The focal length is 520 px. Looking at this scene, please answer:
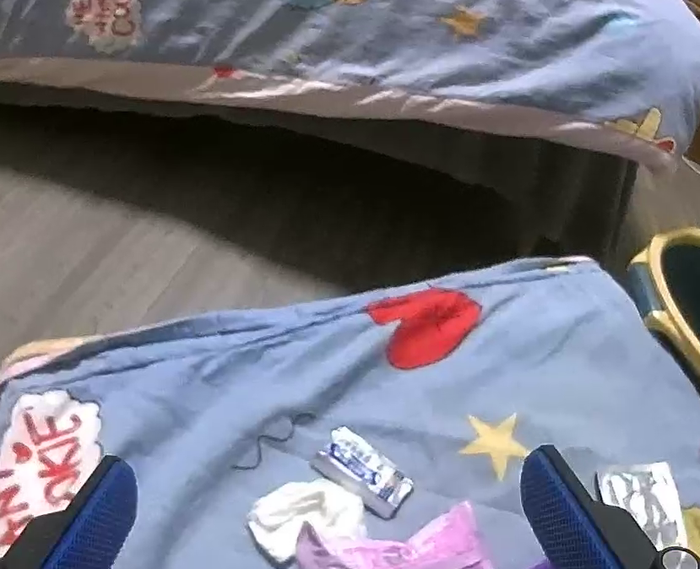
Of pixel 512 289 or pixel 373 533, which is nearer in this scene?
pixel 373 533

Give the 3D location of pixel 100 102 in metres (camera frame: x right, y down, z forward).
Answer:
(-0.435, -0.328, 0.804)

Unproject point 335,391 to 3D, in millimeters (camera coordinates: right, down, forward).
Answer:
(-9, 67, 324)

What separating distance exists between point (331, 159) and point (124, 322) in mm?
493

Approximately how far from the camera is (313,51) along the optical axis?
0.612 meters

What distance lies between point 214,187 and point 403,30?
1.400ft

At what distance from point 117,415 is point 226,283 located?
1.422 ft

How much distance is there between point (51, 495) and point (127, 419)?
66 mm

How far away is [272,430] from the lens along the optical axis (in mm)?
298

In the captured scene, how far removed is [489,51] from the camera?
0.536m

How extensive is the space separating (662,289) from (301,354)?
329mm

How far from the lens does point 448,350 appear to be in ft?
1.210

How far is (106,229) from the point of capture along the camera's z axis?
750 millimetres

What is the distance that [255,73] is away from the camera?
0.642 m

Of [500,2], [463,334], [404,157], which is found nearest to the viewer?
[463,334]

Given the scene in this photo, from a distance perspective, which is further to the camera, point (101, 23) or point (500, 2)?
point (101, 23)

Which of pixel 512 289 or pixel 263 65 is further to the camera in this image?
pixel 263 65

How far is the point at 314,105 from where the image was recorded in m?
0.629

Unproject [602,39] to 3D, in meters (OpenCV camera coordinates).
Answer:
(0.273, -0.268, 0.470)

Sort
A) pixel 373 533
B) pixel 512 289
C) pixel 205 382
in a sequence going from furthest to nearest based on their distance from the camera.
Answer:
pixel 512 289
pixel 205 382
pixel 373 533

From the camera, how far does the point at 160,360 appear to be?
0.315 m

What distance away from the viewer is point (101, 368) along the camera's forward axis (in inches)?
11.96

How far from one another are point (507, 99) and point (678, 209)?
869mm
